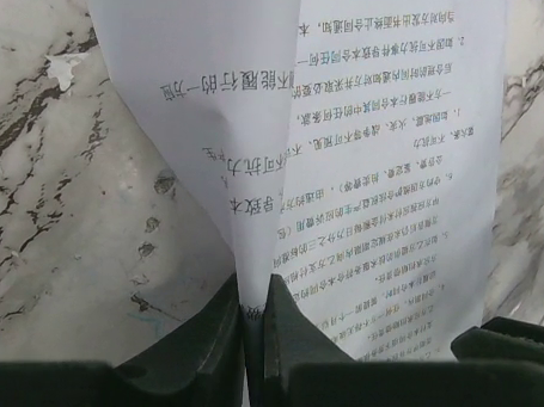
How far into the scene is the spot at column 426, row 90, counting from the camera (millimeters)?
175 millimeters from the camera.
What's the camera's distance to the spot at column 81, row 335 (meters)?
0.127 meters from the camera.
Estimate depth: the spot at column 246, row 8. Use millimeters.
Around 104 millimeters.
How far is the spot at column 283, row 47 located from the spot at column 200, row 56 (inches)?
Roughly 0.8 inches in a straight line.
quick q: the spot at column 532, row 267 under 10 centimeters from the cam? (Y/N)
N
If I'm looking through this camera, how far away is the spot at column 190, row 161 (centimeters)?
I'd say 12.0 centimeters.
